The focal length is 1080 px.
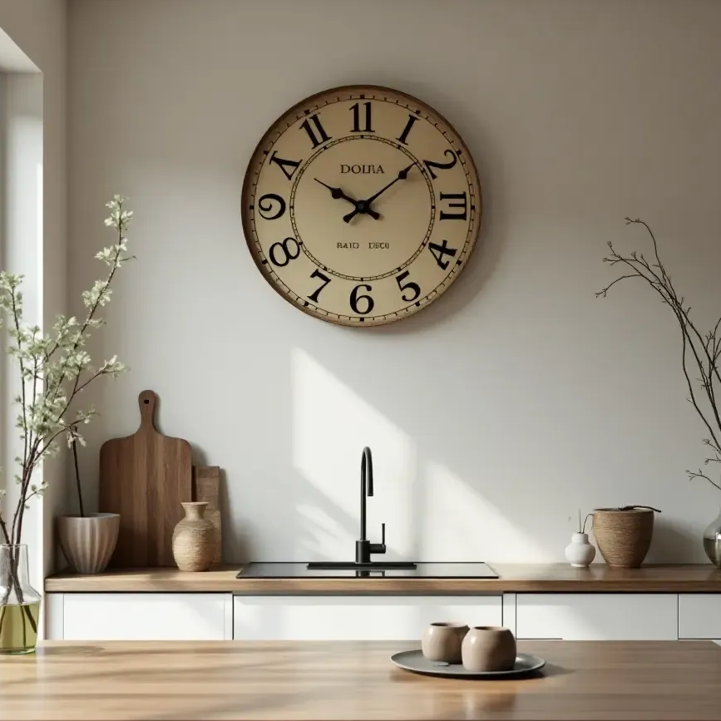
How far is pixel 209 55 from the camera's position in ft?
12.7

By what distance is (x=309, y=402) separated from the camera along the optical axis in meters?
3.84

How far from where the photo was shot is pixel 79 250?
3.84 m

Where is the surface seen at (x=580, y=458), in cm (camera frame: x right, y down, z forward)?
(78, 35, 382)

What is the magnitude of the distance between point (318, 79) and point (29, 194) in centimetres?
110

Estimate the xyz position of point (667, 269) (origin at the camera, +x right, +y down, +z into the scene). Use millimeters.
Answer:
(1090, -325, 3841)

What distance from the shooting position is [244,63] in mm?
3876

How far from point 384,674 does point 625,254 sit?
88.6 inches

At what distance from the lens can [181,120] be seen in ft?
12.7

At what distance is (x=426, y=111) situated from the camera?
3.82 meters

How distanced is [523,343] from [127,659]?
2.08 m

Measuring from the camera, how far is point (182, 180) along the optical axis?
12.7ft

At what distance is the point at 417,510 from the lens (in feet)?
12.5

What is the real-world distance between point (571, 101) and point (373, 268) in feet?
3.04

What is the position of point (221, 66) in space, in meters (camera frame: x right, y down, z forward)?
(-0.50, -1.05, 3.87)

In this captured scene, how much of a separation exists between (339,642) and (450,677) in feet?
1.31

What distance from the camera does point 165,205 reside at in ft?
12.6

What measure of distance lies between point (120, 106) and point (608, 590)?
92.8 inches
